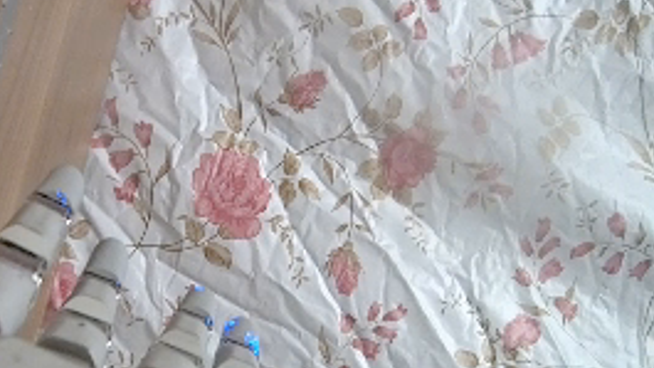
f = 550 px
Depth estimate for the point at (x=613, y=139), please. 633 mm
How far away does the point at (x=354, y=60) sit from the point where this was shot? 574 mm
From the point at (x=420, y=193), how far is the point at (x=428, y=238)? 41 mm
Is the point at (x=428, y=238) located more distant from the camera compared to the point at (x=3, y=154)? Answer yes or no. Yes
